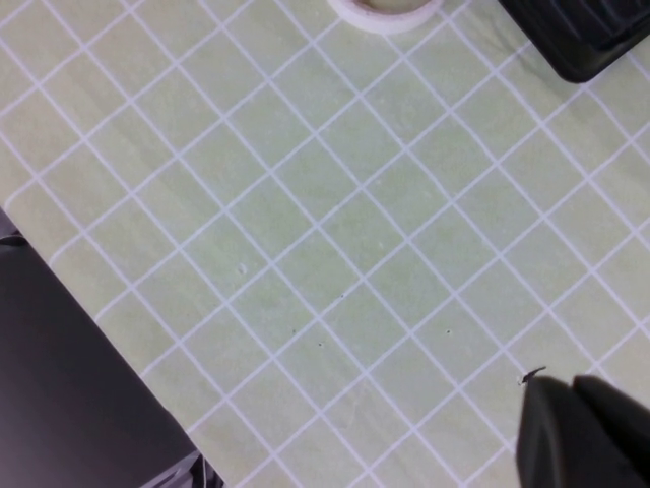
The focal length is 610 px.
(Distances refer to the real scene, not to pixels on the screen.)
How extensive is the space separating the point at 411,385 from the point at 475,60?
0.735 feet

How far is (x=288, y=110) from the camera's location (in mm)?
416

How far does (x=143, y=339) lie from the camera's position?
1.316 ft

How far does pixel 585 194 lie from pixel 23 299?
68.1cm

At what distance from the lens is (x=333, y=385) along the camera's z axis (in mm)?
403

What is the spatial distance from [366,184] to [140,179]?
0.150 metres

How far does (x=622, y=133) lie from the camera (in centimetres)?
42.2

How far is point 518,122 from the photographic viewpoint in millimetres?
420

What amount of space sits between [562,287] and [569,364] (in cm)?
5.1

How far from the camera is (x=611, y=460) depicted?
8.5cm

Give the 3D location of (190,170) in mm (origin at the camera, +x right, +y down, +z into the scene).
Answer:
(-88, -58, 411)

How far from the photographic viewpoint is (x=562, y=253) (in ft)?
1.360

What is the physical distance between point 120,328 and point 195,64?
182mm

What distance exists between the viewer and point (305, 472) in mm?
399

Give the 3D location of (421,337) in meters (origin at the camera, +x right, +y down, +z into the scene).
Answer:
(0.066, 0.053, 0.407)

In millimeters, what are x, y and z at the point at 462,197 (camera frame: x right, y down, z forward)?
(94, -40, 415)

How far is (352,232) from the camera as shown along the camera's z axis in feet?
1.348

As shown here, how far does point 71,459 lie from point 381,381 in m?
0.529
